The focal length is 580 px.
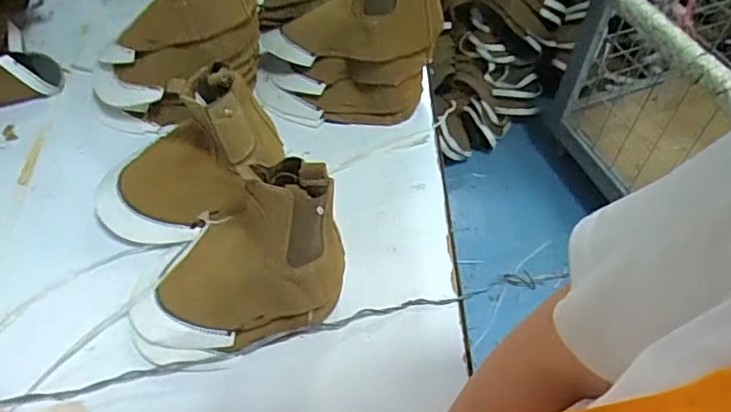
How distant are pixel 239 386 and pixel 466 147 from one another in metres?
1.385

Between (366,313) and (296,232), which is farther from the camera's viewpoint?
(366,313)

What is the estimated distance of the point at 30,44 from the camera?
3.296 ft

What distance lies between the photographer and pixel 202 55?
816 mm

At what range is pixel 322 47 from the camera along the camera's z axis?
832mm

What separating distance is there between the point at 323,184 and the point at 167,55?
372 mm

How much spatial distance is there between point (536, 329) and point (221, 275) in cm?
39.1

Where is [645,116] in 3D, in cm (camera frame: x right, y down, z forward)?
(69.9, -22.2, 144.0)

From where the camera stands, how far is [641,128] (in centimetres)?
146.8

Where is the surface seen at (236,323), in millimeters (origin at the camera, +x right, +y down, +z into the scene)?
(-145, 132, 649)

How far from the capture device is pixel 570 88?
176.0cm

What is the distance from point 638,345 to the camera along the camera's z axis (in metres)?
0.258

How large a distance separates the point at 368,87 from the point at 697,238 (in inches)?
25.57

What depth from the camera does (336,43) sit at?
81.2 centimetres

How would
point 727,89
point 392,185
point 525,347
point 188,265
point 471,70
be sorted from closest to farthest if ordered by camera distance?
point 525,347 → point 188,265 → point 392,185 → point 727,89 → point 471,70

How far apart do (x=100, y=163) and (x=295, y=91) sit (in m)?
0.300

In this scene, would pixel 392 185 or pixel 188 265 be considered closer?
pixel 188 265

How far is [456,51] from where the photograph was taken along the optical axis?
198.0 centimetres

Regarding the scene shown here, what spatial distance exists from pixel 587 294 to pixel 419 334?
0.393 metres

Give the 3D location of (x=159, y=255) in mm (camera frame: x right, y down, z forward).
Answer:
(-260, 62, 728)

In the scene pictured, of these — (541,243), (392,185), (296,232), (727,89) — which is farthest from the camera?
(541,243)

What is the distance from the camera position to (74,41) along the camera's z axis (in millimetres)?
1023

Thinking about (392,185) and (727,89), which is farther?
(727,89)
